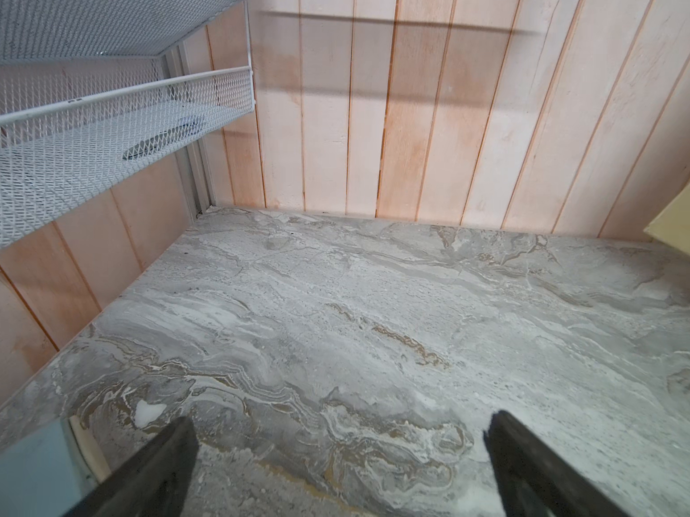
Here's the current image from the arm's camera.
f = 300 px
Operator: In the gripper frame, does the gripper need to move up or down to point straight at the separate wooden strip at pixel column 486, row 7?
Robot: Go up.
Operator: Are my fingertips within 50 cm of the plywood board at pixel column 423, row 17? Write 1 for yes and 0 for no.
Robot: 1
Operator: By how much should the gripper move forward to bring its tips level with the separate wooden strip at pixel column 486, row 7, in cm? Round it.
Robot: 36 cm ahead.
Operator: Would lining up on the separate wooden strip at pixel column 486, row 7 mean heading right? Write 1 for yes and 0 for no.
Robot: 1
